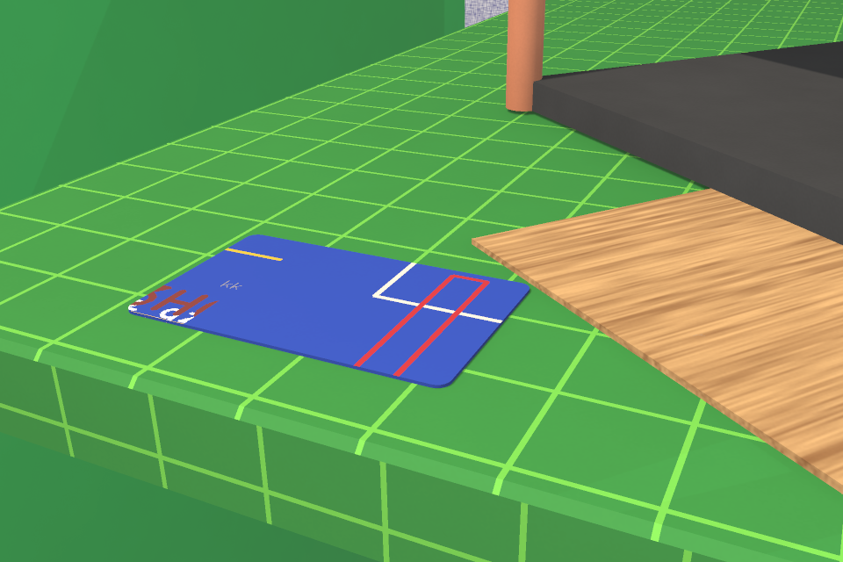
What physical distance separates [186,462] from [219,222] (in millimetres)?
99

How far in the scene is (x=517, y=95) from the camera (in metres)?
0.380

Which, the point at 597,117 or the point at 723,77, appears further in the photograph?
the point at 723,77

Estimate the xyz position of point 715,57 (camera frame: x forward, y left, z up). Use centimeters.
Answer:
(41.8, -13.8, 10.5)

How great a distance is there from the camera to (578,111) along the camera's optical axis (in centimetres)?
35.0

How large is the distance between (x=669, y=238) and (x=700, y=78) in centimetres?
15.4

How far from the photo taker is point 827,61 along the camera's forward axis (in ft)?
1.338

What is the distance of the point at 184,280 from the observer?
23.1 centimetres

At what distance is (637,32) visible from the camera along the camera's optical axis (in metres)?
0.563

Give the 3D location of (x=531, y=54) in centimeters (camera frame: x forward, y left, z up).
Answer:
(37.2, -4.6, 9.4)

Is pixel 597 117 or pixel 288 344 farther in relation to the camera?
pixel 597 117

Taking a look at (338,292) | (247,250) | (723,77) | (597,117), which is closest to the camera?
(338,292)

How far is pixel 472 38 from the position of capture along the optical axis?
0.553 m

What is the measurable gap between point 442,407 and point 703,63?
0.945 ft

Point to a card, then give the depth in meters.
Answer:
(340, 307), 0.216 meters

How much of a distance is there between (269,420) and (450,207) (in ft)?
0.403

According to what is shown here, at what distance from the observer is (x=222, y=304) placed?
219 mm

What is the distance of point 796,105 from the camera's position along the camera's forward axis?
0.334 meters
